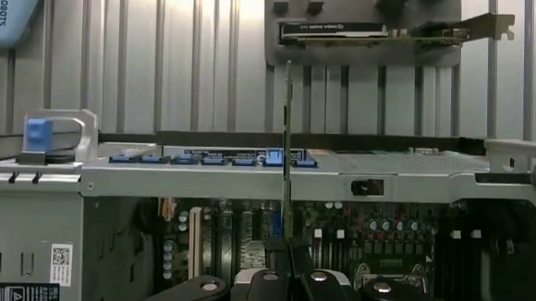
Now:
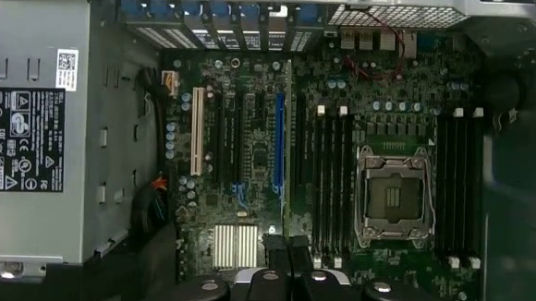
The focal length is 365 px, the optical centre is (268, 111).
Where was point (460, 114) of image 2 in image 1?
[458, 236]
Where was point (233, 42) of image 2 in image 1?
hidden
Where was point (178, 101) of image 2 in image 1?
[175, 220]
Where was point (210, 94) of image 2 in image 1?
[207, 216]
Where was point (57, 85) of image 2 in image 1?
[52, 280]
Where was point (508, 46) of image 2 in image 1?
hidden
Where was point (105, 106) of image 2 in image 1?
[101, 279]
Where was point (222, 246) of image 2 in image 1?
out of view
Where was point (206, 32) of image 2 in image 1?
hidden
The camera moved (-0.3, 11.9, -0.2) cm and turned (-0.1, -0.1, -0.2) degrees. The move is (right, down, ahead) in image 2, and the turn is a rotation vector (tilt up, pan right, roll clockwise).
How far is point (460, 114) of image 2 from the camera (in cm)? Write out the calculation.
Match in image 1: (458, 236)
Lens distortion: small
Corrected for the turn = (458, 236) rotated by (0.1, 0.1, 0.2) degrees = (458, 236)
Shift in y = 236 - 114 = 122 px
Pixels from centre = 236 - 111 = 125 px
Depth = (focal length * move down - pixels from centre * move ahead) / shift = (365 * 11.9 - 125 * (-0.2)) / 122 = (4343.5 - (-25)) / 122 = 4368.5 / 122 = 35.8 cm
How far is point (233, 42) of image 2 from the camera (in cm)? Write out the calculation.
Match in image 1: hidden, so can't triangulate
Estimated depth ~ 33.3 cm
